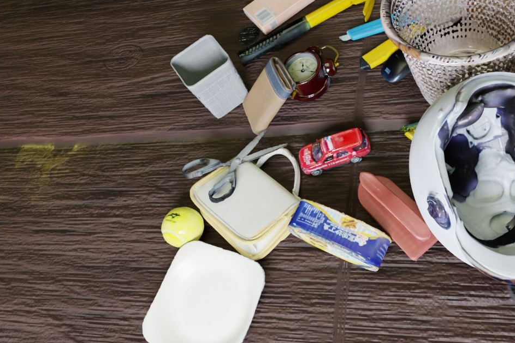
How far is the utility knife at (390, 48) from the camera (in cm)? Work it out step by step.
Edge pixels: (360, 67), (419, 29)
Physical size across the line of sight ≈ 12.9 cm
Size in the image = √((419 - 360)² + (67 - 29)²) = 70 px
Focal length ≈ 500 px
Depth = focal length · physical size / size in the image = 500 · 12.9 / 70 = 92.1 cm
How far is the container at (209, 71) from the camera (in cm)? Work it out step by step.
Edge pixels: (189, 45), (233, 109)
Physical size across the line of sight ≈ 14.1 cm
Size in the image = √((233 - 189)² + (109 - 45)²) = 78 px
Depth = focal length · physical size / size in the image = 500 · 14.1 / 78 = 90.4 cm
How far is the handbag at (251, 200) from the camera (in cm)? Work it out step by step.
Edge pixels: (212, 226), (296, 159)
Physical size across the line of sight ≈ 17.4 cm
Size in the image = √((296 - 212)² + (226 - 159)²) = 107 px
Depth = focal length · physical size / size in the image = 500 · 17.4 / 107 = 81.3 cm
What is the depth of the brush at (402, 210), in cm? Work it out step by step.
Edge pixels: (360, 172), (429, 248)
Physical size across the line of sight ≈ 14.8 cm
Size in the image = √((429 - 360)² + (248 - 172)²) = 103 px
Depth = focal length · physical size / size in the image = 500 · 14.8 / 103 = 71.8 cm
